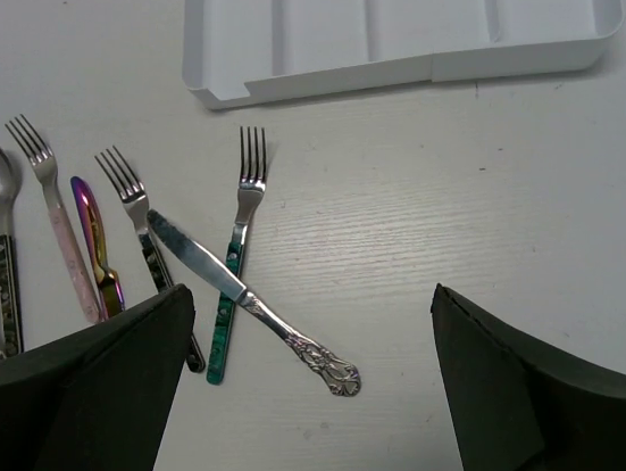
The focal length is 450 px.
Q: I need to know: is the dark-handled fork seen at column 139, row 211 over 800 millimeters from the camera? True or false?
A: false
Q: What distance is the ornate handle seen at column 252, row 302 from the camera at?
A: 366 millimeters
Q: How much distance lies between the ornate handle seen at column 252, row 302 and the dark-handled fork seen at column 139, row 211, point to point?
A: 139 millimeters
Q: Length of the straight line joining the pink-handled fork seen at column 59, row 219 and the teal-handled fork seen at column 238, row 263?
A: 184 millimeters
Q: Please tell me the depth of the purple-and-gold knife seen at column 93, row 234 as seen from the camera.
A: 410 millimeters
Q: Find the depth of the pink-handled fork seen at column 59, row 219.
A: 421 millimeters
